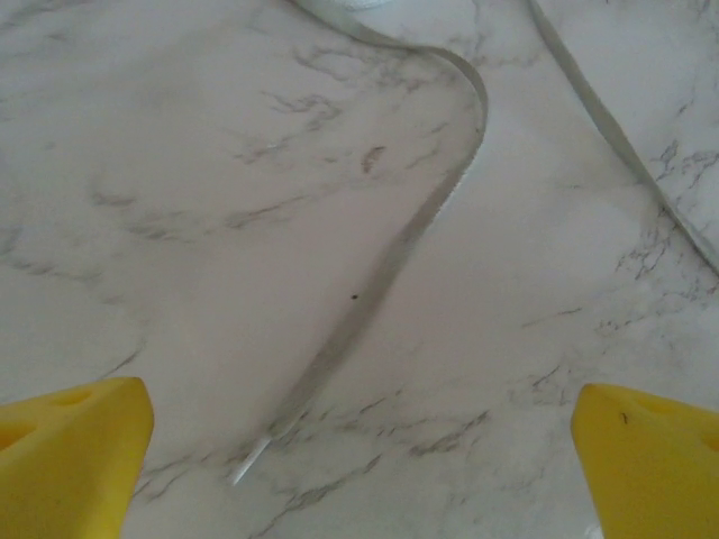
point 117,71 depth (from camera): 18.5 cm
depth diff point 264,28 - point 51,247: 4.0 cm
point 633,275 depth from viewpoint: 17.0 cm
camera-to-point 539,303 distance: 16.4 cm
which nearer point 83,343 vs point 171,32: point 83,343
